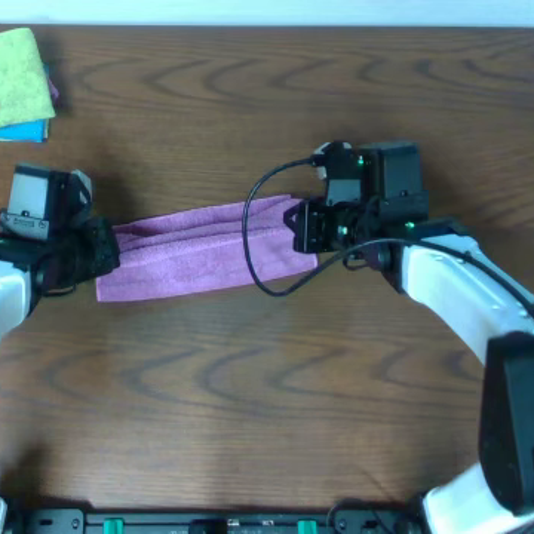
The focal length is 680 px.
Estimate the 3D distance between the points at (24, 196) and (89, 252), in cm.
13.0
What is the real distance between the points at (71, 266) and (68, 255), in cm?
1.5
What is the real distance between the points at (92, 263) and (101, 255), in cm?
1.5
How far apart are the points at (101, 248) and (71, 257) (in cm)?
4.8
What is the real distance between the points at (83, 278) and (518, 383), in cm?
49.5
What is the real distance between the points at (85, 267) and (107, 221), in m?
0.060
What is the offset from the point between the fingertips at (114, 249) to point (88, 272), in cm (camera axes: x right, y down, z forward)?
-2.1, 2.9, -9.6
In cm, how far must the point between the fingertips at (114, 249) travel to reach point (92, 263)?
10.2
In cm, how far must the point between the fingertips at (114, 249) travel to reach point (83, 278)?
10.3
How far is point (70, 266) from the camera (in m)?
0.751
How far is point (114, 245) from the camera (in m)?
0.882
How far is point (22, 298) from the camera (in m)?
0.607
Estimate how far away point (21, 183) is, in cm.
67.4
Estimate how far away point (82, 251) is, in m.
0.769
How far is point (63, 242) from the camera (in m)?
0.743
